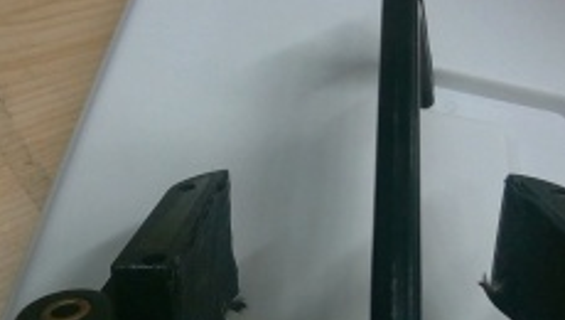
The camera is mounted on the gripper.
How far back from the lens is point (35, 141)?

Roughly 0.160 m.

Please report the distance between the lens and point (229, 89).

Roughly 0.146 m.

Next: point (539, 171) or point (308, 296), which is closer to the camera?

Point (308, 296).

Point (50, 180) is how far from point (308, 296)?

Roughly 0.083 m.

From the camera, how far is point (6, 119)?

Roughly 0.163 m.

